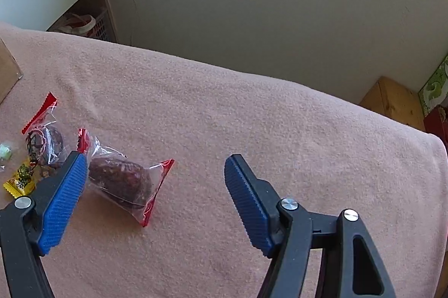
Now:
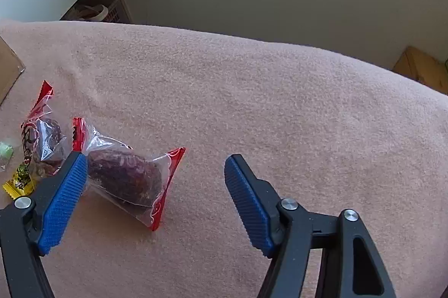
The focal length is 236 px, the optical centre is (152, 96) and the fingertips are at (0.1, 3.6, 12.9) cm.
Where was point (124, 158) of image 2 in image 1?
[125, 165]
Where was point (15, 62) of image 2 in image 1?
[14, 68]
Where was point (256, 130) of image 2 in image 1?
[231, 148]
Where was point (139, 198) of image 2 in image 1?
[136, 199]
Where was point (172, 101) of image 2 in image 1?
[161, 119]
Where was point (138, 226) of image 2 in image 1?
[131, 223]
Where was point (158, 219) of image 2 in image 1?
[148, 217]
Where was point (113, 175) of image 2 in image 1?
[114, 179]
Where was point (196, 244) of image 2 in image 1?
[179, 238]
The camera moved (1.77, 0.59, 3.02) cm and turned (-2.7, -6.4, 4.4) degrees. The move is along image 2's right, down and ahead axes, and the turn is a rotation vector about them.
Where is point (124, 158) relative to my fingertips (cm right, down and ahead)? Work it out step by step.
Same point in image 1: (125, 165)
Lens distortion: small
With the camera's turn undone = (125, 165) rotated by (2.7, 6.4, -4.4) degrees = (156, 154)
Disparity in x = 156 − 124 = 32 px
Pixels from centre = 156 − 152 = 4 px
Depth = (focal length × move right − pixels from centre × move ahead) ÷ disparity = (236 × 1.77 − 4 × 3.02) ÷ 32 = (417.72 − 12.08) ÷ 32 = 405.64 ÷ 32 = 12.7 cm
Right of the camera ≈ -1.6 cm
Down from the camera ≈ 3.5 cm
From the fingertips = (right, down, depth) − fingertips = (-1.6, 3.5, 12.7) − (0.1, 3.6, 12.9) = (-1.7, -0.1, -0.2) cm
Between the fingers? yes
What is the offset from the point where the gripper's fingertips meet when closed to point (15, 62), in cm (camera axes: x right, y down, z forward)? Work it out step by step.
Same point in image 1: (14, 68)
Lens distortion: noticeable, but triangulation still works here
With the camera's turn undone = (14, 68) rotated by (2.7, 6.4, -4.4) degrees = (45, 68)
Disparity in x = 45 − 15 = 30 px
Pixels from centre = 45 − 152 = -107 px
Depth = (focal length × move right − pixels from centre × move ahead) ÷ disparity = (236 × 1.77 − (-107) × 3.02) ÷ 30 = (417.72 − (-323.14)) ÷ 30 = 740.86 ÷ 30 = 24.7 cm
Right of the camera ≈ -16.6 cm
Down from the camera ≈ -4.1 cm
From the fingertips = (right, down, depth) − fingertips = (-16.6, -4.1, 24.7) − (0.1, 3.6, 12.9) = (-16.7, -7.7, 11.8) cm
Between the fingers? no
